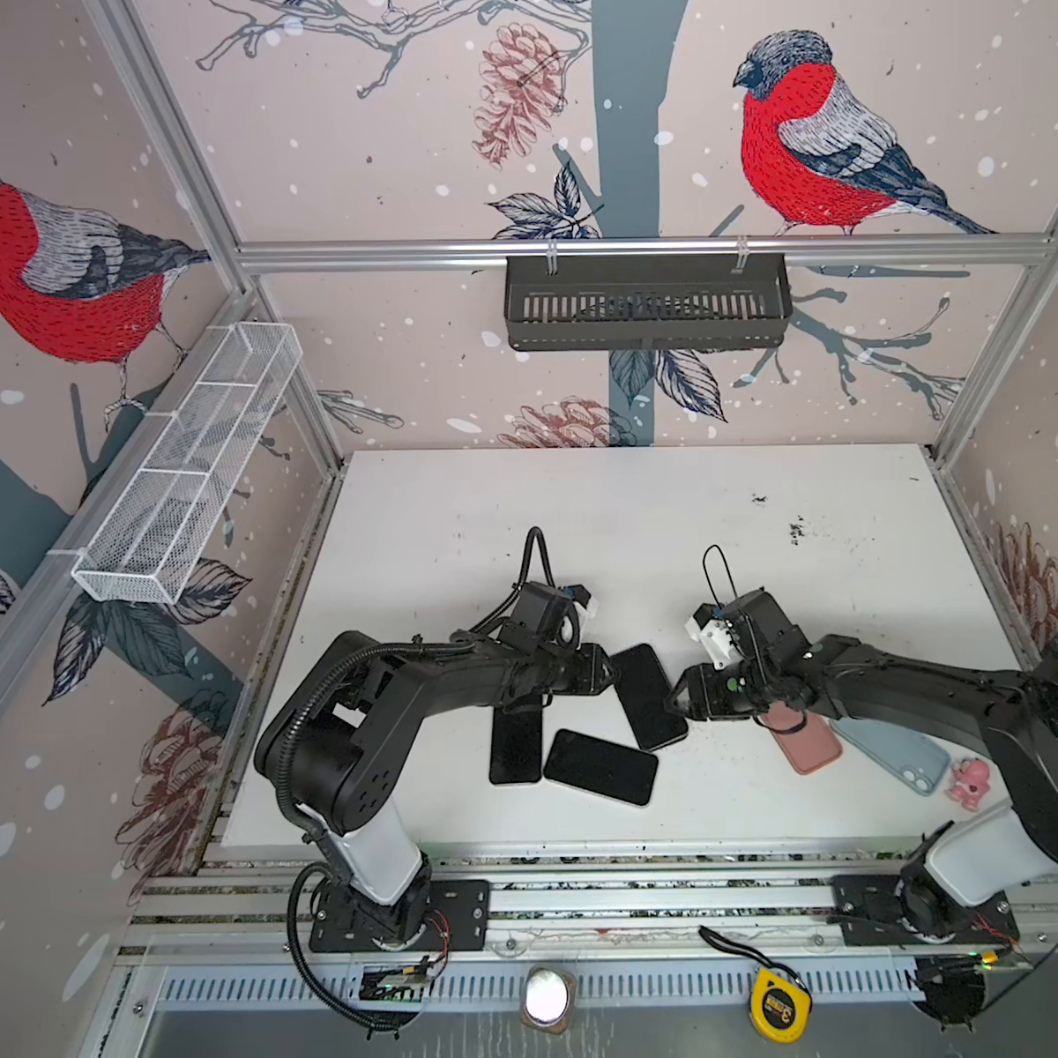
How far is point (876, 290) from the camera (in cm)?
101.6
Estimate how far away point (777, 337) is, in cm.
92.6
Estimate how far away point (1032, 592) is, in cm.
101.8
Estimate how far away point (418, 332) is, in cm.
108.1
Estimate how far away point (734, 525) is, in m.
1.128
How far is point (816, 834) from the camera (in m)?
0.811
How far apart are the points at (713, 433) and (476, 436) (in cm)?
46.2
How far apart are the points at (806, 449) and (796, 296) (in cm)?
31.8
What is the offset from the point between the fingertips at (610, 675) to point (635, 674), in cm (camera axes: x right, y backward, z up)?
3.6, -0.4, 0.2
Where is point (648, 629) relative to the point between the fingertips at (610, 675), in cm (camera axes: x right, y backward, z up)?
5.9, -5.2, 5.9
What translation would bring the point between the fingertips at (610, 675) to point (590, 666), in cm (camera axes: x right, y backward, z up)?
-2.7, 10.0, 3.7
